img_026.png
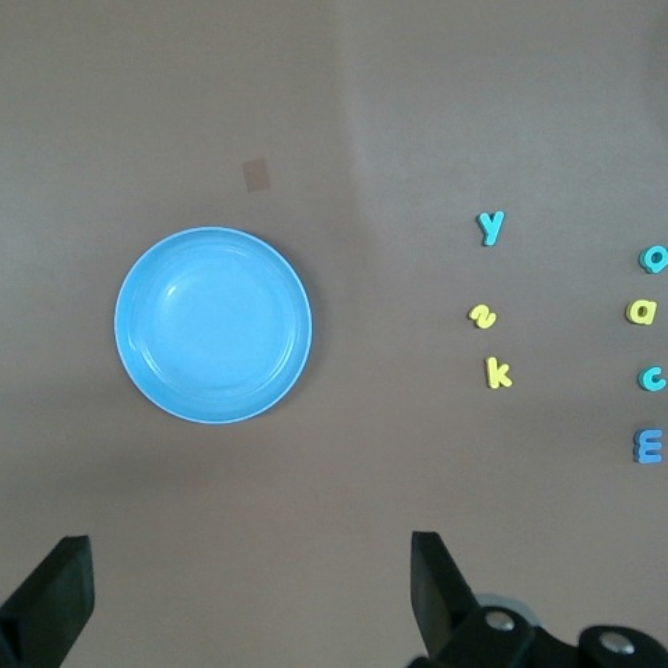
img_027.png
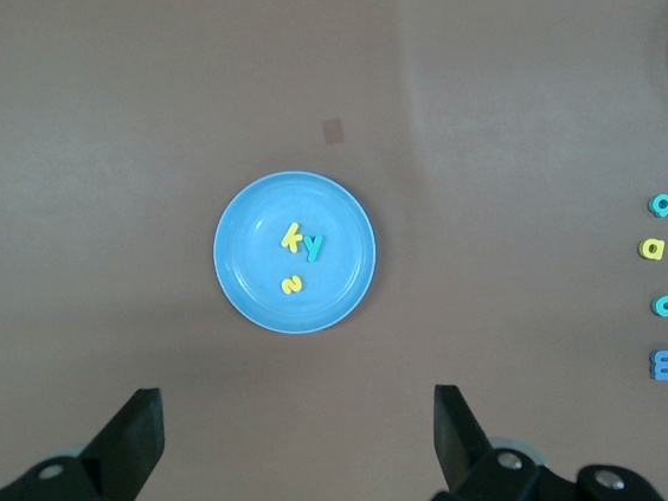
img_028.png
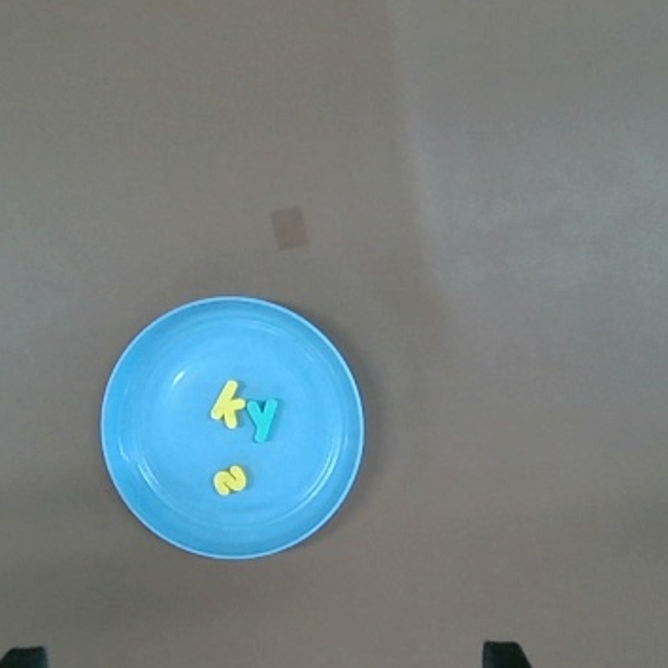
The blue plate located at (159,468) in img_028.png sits 56.8 cm from the camera.
